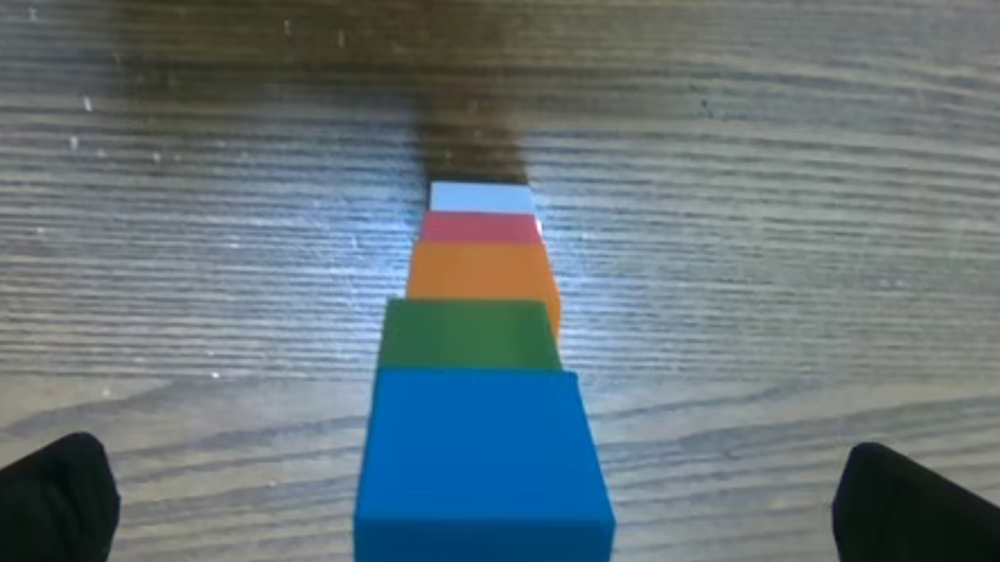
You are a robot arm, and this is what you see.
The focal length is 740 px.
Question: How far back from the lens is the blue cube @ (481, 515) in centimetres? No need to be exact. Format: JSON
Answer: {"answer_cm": 8}

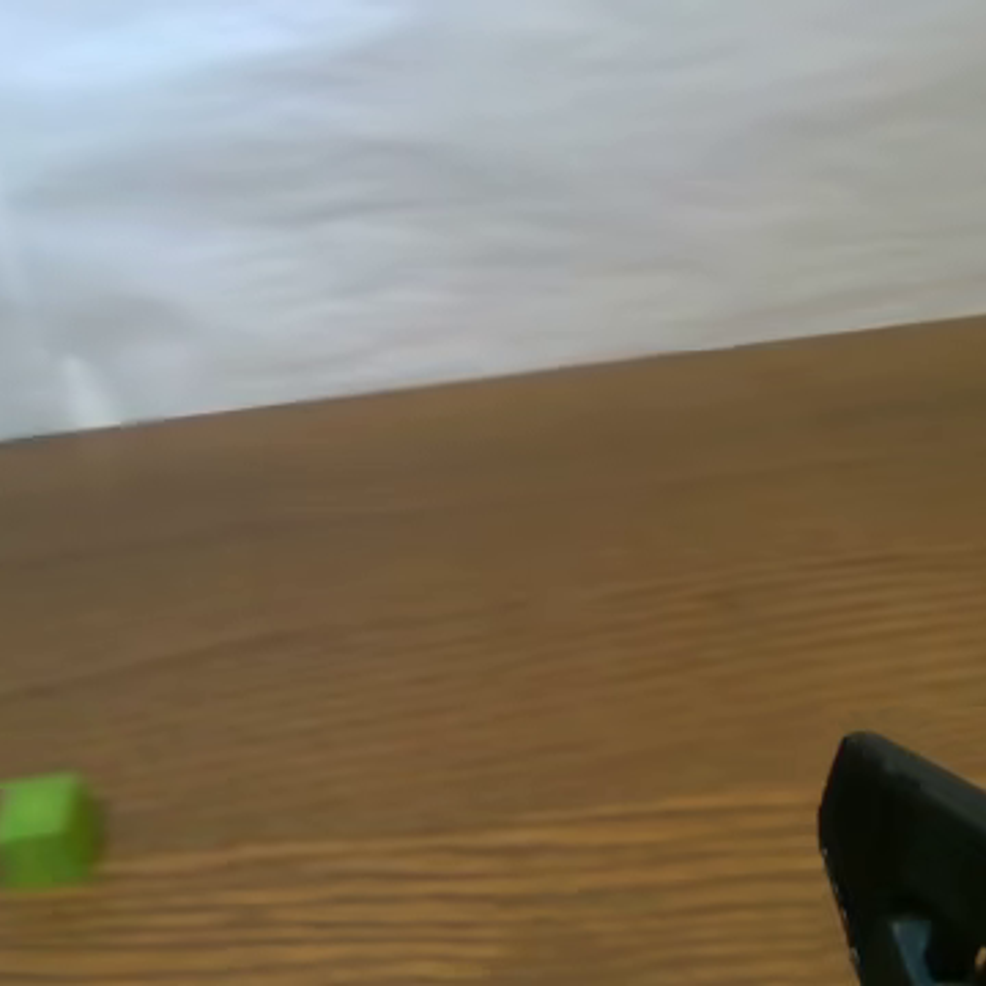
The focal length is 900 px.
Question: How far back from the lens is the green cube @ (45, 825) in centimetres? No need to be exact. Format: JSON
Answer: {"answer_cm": 31}

